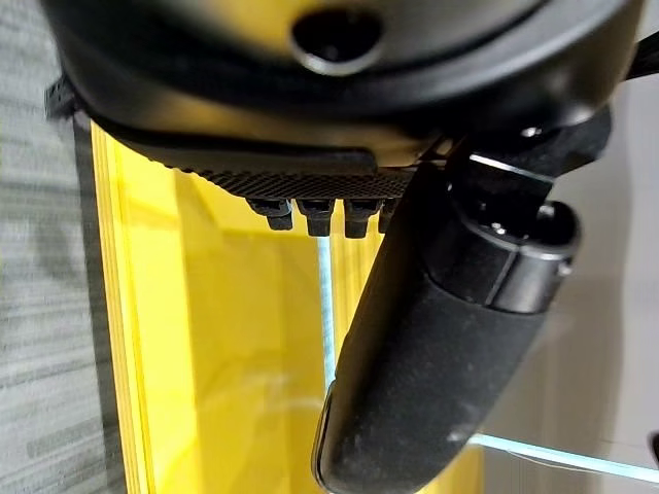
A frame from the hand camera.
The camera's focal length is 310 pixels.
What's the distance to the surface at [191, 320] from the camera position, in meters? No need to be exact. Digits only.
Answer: 0.46
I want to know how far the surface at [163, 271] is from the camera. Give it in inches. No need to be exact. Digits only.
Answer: 17
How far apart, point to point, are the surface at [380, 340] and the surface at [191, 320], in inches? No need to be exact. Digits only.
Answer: 18
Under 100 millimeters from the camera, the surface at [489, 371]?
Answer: yes
